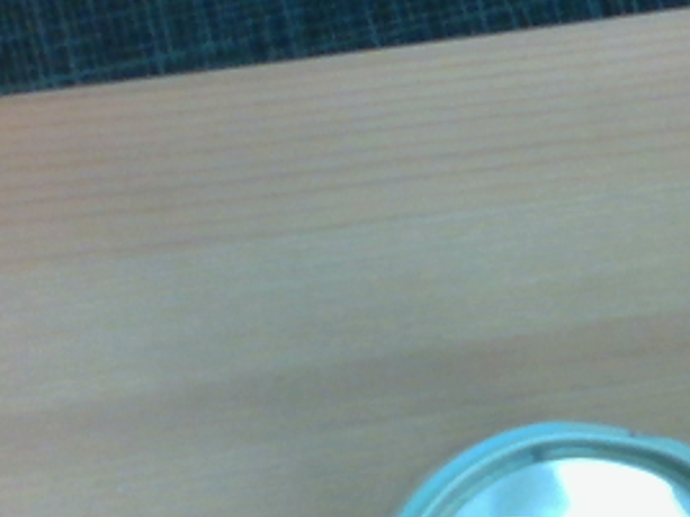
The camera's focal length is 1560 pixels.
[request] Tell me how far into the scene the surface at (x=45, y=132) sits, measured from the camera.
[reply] 35.3 centimetres
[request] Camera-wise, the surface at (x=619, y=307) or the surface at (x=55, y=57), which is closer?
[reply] the surface at (x=619, y=307)
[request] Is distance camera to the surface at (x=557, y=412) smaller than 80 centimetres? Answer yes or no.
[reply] yes
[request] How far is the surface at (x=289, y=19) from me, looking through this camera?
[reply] 85.3 centimetres
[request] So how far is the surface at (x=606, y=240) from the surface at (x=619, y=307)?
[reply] 1.5 centimetres
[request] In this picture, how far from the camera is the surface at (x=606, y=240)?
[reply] 34.7 centimetres
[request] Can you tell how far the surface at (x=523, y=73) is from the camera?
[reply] 35.3 centimetres
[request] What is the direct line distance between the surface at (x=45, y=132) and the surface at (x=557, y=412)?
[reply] 12.9 centimetres
